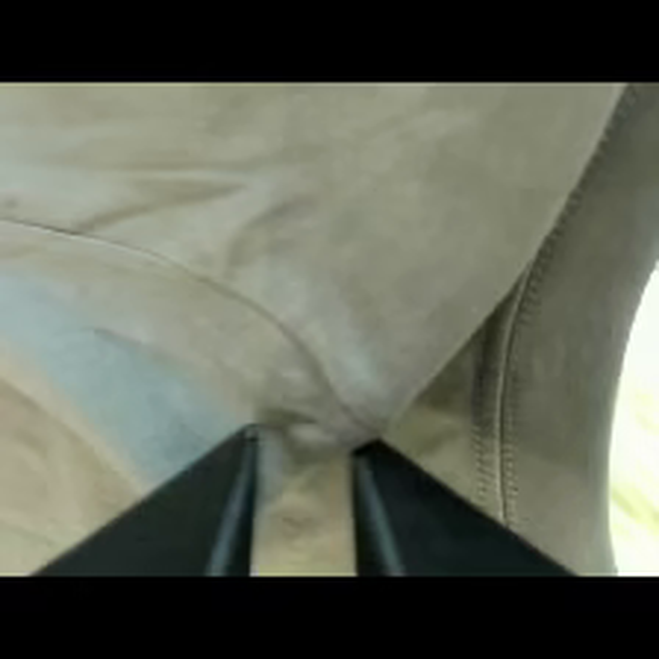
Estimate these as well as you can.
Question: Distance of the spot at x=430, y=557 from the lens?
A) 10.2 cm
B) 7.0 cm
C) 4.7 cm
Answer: A

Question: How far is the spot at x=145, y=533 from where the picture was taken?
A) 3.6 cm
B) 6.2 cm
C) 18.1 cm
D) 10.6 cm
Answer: D

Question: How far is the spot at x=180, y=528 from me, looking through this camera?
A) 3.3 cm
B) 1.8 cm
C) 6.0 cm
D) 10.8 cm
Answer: D

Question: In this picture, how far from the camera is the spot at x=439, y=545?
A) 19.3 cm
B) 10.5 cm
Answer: B

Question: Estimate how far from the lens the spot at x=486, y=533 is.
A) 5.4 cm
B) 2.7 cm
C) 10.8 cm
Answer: C

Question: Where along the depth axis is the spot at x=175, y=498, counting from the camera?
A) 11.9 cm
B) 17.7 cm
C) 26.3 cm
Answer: A

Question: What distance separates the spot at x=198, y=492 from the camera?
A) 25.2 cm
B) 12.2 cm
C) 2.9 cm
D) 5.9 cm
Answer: B

